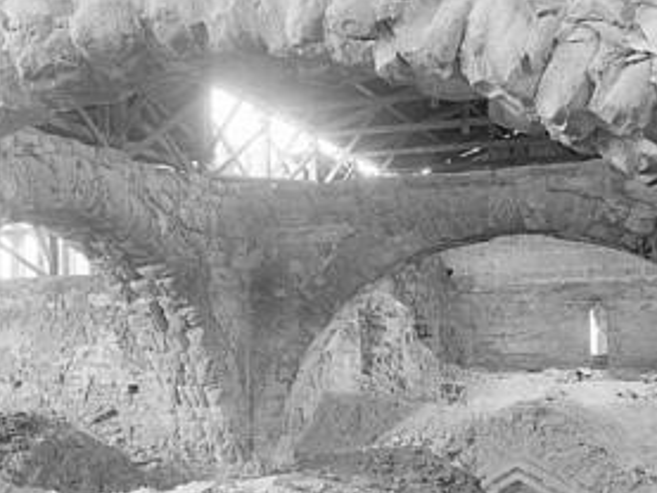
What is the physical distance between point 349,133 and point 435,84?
7760 mm

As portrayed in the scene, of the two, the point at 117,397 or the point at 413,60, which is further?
the point at 117,397

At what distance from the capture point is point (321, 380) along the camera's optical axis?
10654 mm

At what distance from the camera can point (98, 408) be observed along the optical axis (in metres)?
9.06

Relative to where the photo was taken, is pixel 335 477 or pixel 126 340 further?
pixel 126 340

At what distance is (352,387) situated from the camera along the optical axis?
11.1 meters

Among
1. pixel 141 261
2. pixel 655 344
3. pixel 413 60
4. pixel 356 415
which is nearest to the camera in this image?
pixel 413 60

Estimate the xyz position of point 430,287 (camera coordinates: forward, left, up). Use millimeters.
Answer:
(13847, -1565, -667)

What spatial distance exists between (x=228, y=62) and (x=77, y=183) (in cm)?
331

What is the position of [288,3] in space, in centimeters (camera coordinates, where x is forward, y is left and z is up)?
(330, 15, 87)

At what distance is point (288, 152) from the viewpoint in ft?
47.4

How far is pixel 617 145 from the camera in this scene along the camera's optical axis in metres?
2.86

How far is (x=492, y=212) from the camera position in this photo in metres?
7.78

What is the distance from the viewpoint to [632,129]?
108 inches

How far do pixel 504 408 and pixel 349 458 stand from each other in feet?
9.70

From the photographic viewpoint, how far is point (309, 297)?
8.33 meters

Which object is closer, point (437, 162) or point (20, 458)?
point (20, 458)

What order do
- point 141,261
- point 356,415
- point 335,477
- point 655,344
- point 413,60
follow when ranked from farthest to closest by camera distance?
point 655,344 > point 356,415 > point 141,261 > point 335,477 > point 413,60

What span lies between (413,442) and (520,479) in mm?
1308

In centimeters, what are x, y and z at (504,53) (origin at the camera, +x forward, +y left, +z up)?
(294, -56, 61)

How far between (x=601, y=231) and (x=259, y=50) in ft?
15.8

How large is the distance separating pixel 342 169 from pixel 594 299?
177 inches

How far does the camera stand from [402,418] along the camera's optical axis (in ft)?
35.6
